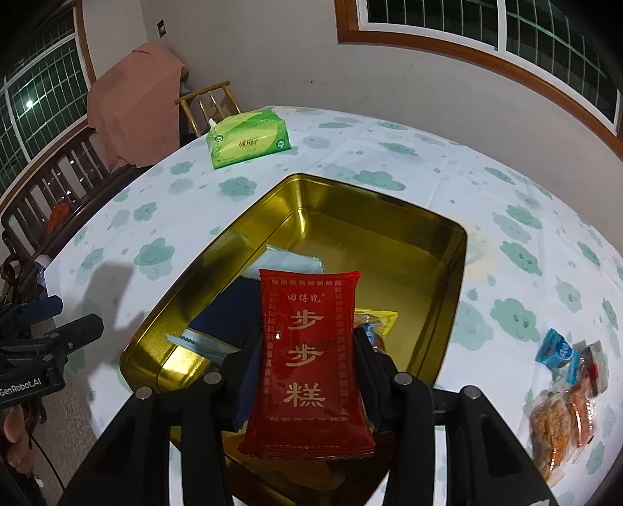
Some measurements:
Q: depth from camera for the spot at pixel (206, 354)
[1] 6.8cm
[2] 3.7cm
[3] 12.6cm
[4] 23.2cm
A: 3
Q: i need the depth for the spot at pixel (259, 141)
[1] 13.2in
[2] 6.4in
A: 1
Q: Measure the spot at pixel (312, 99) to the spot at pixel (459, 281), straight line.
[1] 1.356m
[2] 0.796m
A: 1
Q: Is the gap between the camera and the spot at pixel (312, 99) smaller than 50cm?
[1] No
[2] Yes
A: 1
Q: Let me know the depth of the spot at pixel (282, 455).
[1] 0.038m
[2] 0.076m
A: 2
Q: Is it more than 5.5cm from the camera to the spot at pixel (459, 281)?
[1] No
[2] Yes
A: 2
